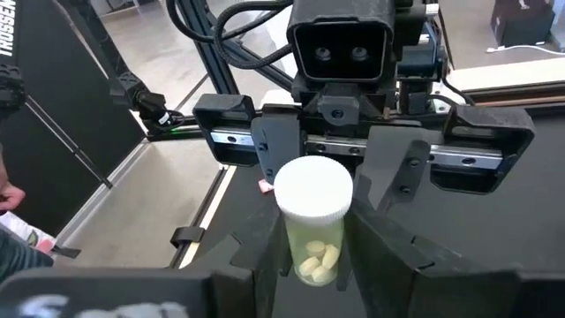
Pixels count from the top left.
(1) how wide the white cap is?
Solution: 2.6cm
